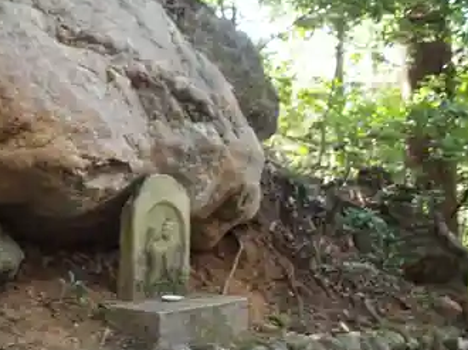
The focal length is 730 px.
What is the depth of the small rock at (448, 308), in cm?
550.8
